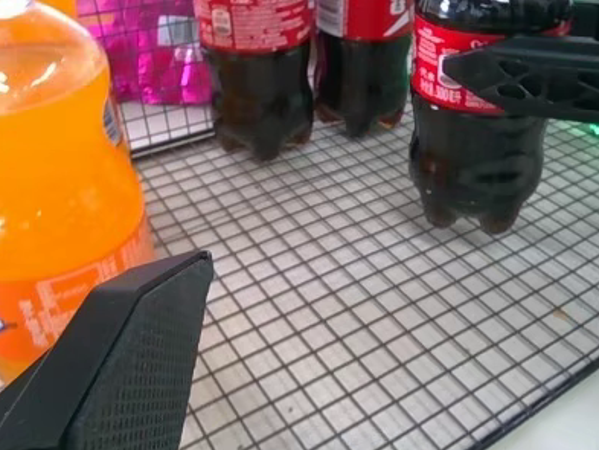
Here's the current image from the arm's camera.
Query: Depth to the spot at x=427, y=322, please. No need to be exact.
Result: around 10 in
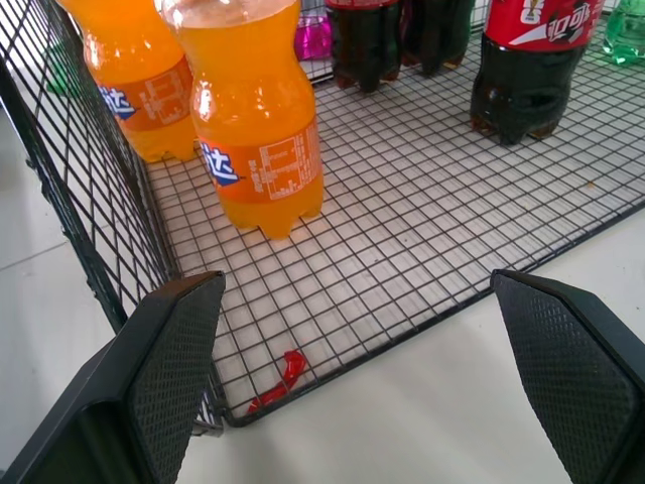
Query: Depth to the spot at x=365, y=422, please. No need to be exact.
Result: around 6 in
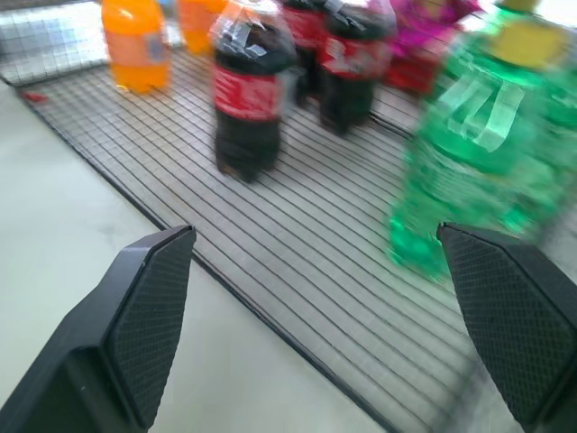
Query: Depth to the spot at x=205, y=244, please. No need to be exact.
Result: around 10 in
